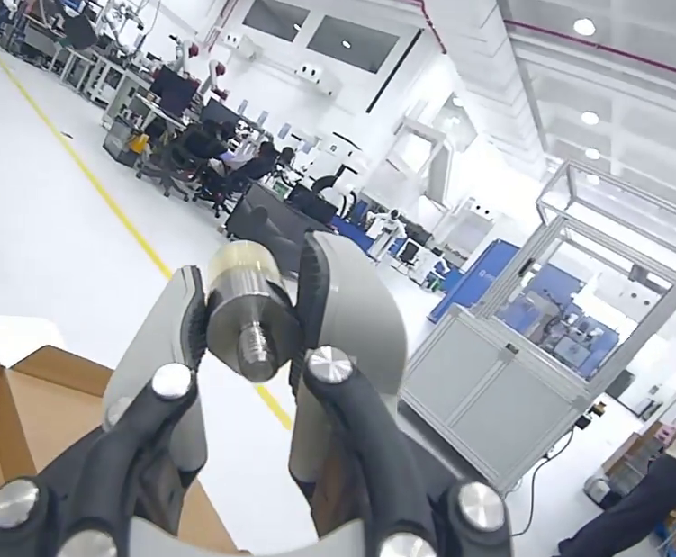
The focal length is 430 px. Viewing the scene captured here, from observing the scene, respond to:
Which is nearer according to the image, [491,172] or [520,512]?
[520,512]

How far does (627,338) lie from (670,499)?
74.9 centimetres

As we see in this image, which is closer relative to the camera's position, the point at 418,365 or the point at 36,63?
the point at 418,365

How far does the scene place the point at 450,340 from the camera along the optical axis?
2582 millimetres

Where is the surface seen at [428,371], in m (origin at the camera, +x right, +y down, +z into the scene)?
(0.516, 0.539, 2.615)

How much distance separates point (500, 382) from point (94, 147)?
366.9cm

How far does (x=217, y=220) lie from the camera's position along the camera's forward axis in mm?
3940

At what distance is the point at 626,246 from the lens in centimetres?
241.1

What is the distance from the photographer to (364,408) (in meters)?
0.085

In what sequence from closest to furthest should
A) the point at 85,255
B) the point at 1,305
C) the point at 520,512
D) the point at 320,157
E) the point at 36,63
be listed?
the point at 1,305, the point at 85,255, the point at 520,512, the point at 320,157, the point at 36,63

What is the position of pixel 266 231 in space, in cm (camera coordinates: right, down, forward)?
(-58.0, -37.6, 342.4)

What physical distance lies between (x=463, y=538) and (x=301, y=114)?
237.63 inches

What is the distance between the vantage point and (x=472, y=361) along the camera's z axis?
2.519 metres

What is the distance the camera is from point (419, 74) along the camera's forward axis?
512.6 centimetres

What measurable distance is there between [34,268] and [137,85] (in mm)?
2981

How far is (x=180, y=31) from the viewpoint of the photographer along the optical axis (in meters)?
5.161

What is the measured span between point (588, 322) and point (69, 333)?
8.509ft

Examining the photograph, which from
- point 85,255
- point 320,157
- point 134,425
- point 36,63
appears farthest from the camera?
point 36,63

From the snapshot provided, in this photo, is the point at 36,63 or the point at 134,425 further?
the point at 36,63

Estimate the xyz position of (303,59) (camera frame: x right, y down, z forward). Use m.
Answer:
(-0.458, -2.926, 5.649)

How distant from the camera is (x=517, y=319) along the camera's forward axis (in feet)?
8.657

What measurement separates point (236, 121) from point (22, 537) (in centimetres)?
410.8

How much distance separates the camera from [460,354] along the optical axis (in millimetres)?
2550
